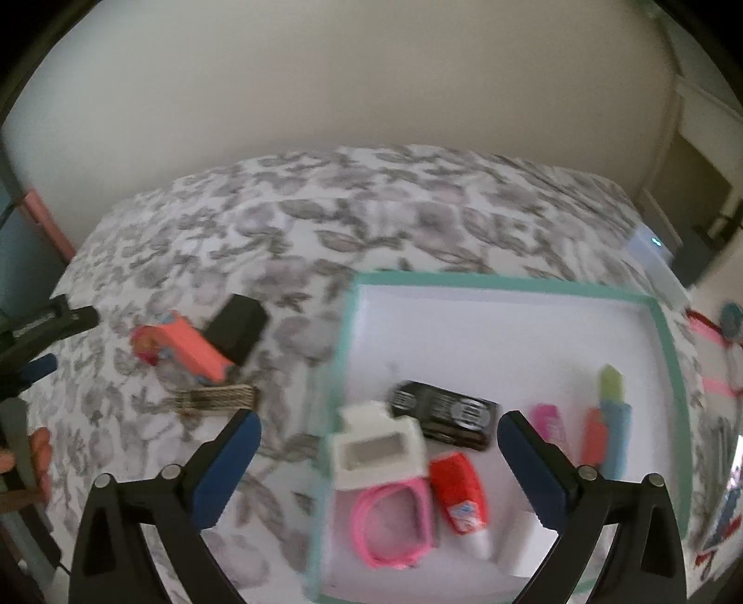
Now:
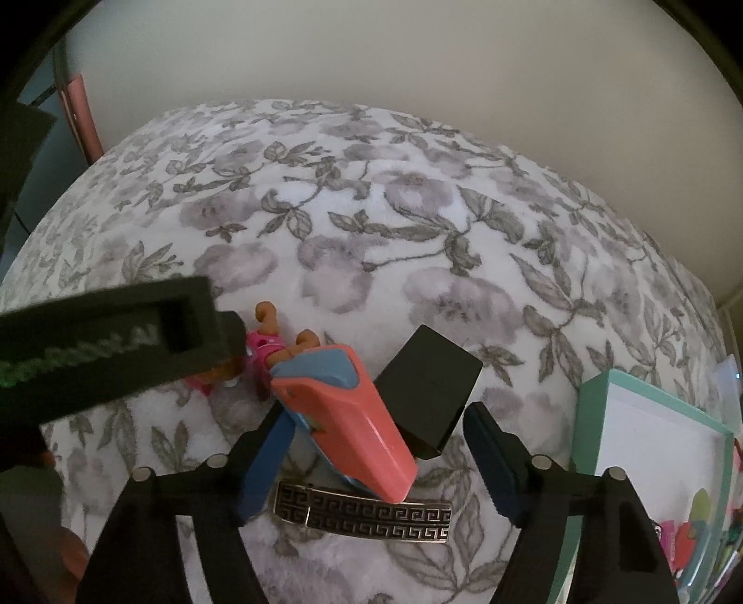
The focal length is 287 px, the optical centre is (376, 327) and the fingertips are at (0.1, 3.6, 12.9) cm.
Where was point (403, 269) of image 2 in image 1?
[242, 269]
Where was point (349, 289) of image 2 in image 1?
[214, 291]
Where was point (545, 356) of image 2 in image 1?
[331, 286]
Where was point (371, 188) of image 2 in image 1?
[229, 228]
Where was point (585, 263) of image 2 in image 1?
[382, 209]
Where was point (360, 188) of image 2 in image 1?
[221, 230]
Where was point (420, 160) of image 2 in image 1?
[268, 192]
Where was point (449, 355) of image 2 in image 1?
[242, 304]
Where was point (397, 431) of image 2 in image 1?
[210, 345]
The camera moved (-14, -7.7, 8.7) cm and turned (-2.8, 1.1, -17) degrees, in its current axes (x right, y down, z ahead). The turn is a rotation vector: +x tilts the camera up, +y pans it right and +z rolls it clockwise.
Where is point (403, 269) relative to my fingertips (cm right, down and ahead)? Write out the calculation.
In image 1: (242, 269)
Lens distortion: too large to triangulate
Depth by eye ≈ 18.4 cm
Right of the camera = (x − centre x) × depth / focal length = (403 − 376) × 18.4 / 287 = 1.7 cm
Down from the camera = (y − centre y) × depth / focal length = (269 − 327) × 18.4 / 287 = -3.7 cm
From the fingertips = (right, down, depth) − fingertips = (1.7, -3.7, 18.4) − (0.1, 3.6, 12.9) = (1.6, -7.3, 5.5) cm
Between the fingers? no
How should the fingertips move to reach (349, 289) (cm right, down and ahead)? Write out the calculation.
In image 1: (214, 291)
Lens distortion: too large to triangulate
Depth by eye ≈ 17.5 cm
Right of the camera = (x − centre x) × depth / focal length = (349 − 376) × 17.5 / 287 = -1.6 cm
Down from the camera = (y − centre y) × depth / focal length = (289 − 327) × 17.5 / 287 = -2.3 cm
From the fingertips = (right, down, depth) − fingertips = (-1.6, -2.3, 17.5) − (0.1, 3.6, 12.9) = (-1.7, -5.9, 4.6) cm
Between the fingers? no
